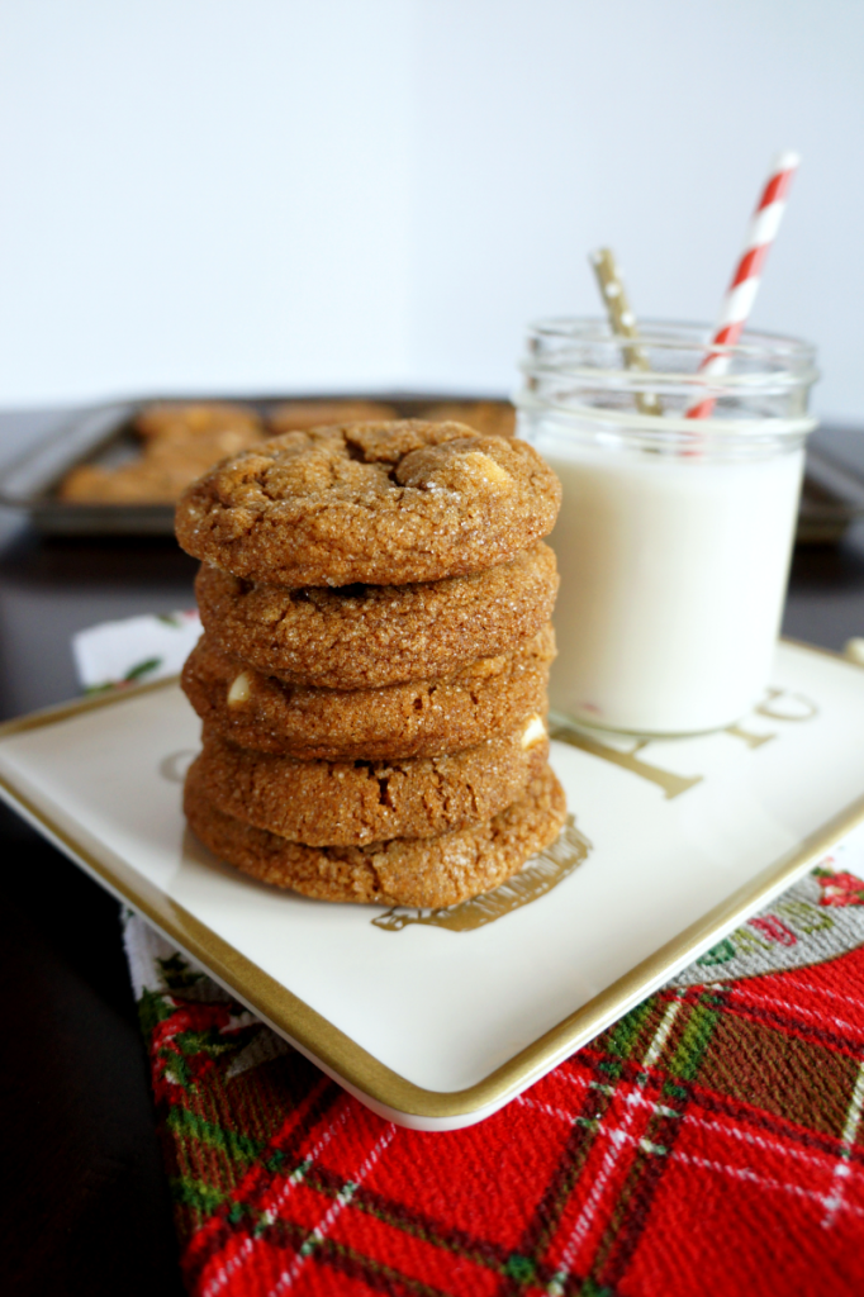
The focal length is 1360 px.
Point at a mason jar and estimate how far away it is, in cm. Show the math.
Location: (668, 514)
Edge pixels: (664, 323), (668, 736)
Apparent size = sqrt((668 - 664)^2 + (736 - 323)^2) = 413 px
Physical size ≈ 10.2 cm
Distance = focal length * physical size / apparent size = 1360 * 10.2 / 413 = 33.6 cm
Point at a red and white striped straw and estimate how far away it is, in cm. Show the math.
Location: (746, 272)
Edge pixels: (697, 418), (788, 151)
Apparent size = sqrt((788 - 697)^2 + (418 - 151)^2) = 282 px
Physical size ≈ 6.8 cm
Distance = focal length * physical size / apparent size = 1360 * 6.8 / 282 = 32.8 cm
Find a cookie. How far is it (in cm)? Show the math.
Location: (369, 504)
Edge pixels: (176, 521), (558, 492)
Apparent size = sqrt((558 - 176)^2 + (521 - 492)^2) = 383 px
Physical size ≈ 7.3 cm
Distance = focal length * physical size / apparent size = 1360 * 7.3 / 383 = 25.9 cm
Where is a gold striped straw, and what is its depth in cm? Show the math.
Location: (623, 322)
Edge pixels: (598, 248), (653, 413)
Apparent size = sqrt((653 - 598)^2 + (413 - 248)^2) = 174 px
Physical size ≈ 4.4 cm
Distance = focal length * physical size / apparent size = 1360 * 4.4 / 174 = 34.4 cm
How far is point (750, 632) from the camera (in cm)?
34.5
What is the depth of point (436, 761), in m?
0.277
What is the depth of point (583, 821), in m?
0.306
